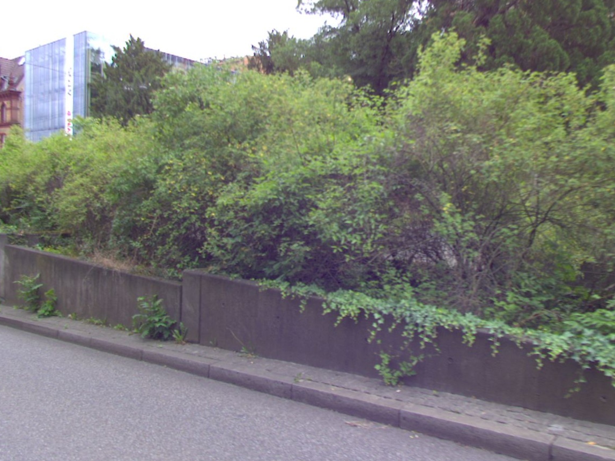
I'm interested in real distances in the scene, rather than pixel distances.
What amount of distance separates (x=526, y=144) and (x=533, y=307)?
5.00 ft

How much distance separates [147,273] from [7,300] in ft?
15.8

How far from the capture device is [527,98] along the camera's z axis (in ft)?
19.8

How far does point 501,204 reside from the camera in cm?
628

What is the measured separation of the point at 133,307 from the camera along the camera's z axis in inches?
295

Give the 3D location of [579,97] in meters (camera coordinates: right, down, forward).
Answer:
(2.79, -1.32, 5.45)

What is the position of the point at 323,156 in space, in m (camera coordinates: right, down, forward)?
(0.19, -0.82, 6.11)

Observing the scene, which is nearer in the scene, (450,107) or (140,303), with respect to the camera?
(450,107)

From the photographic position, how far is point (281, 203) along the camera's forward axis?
6.53 metres

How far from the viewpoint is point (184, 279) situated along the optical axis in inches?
266

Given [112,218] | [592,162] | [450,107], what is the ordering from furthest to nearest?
[112,218]
[450,107]
[592,162]

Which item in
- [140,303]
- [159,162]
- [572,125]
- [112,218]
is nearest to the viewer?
[572,125]

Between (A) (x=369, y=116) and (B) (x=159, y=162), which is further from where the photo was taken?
(B) (x=159, y=162)

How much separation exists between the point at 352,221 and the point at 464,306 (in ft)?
5.09

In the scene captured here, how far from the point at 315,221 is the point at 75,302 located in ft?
15.8

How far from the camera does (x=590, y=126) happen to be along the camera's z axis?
5.08 m

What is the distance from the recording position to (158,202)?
7.45 m

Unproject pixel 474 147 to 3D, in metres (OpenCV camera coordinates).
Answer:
(1.82, -0.88, 5.79)

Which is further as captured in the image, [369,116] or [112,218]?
[112,218]

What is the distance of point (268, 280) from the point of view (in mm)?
6914

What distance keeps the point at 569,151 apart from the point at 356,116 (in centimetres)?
263

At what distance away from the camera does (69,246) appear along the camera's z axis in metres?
11.1

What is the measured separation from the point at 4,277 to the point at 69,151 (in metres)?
2.76
